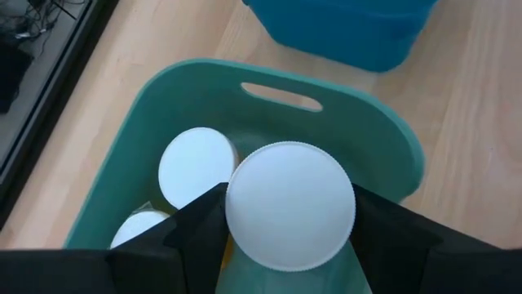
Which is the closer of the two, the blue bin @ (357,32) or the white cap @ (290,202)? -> the white cap
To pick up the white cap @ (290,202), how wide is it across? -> 4.4 cm
